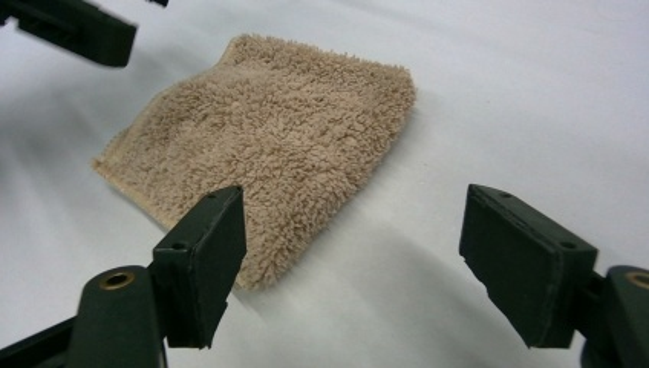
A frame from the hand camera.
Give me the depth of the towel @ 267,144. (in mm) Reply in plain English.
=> The range from the camera to the towel @ 267,144 is 160 mm.
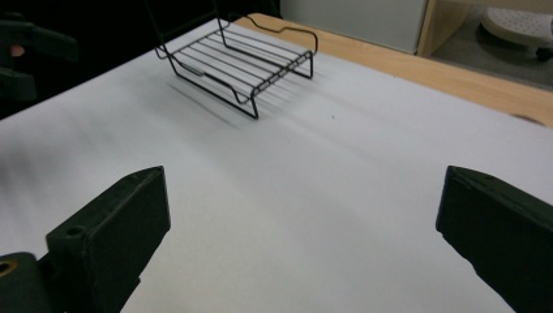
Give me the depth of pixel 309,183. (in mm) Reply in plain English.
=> The range from the camera to pixel 309,183 is 275 mm.
